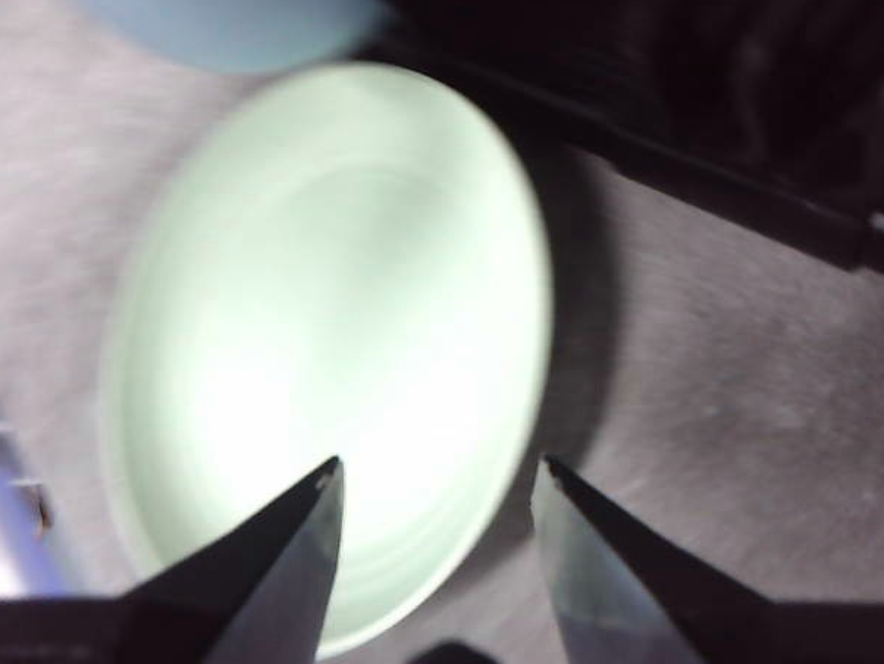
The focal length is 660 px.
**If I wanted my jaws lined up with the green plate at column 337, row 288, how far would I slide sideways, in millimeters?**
40 mm left or so.

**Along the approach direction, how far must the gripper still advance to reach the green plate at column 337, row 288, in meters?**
Something like 0.131 m.

